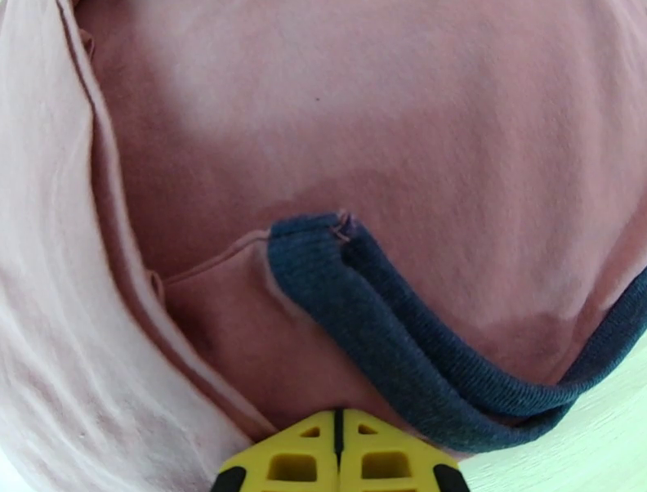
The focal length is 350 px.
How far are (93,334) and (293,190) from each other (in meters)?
0.07

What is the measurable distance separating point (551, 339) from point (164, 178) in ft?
0.41

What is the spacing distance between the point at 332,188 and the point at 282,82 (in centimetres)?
3.2

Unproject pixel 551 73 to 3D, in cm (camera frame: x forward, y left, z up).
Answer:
(7.8, -7.1, 5.5)

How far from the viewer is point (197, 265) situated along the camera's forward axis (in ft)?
0.28

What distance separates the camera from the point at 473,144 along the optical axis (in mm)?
82

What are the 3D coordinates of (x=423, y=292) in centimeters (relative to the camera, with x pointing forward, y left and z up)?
(8.6, -2.6, -1.2)

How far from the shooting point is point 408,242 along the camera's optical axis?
0.09 metres

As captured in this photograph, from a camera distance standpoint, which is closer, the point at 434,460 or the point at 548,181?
the point at 434,460

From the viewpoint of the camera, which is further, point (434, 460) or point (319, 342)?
point (319, 342)

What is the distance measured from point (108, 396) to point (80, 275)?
0.129 ft

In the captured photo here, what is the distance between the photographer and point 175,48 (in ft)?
0.27

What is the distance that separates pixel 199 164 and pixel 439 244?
66mm

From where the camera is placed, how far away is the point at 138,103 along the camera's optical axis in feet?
0.27

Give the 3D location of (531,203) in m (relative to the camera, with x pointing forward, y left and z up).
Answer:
(0.082, -0.058, 0.012)

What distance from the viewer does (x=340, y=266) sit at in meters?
0.07

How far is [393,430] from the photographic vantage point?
0.07 metres

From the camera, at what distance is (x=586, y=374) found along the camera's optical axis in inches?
3.05

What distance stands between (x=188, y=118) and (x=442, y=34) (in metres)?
0.07

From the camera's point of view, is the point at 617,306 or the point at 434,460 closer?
the point at 434,460

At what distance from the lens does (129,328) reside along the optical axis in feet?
0.26
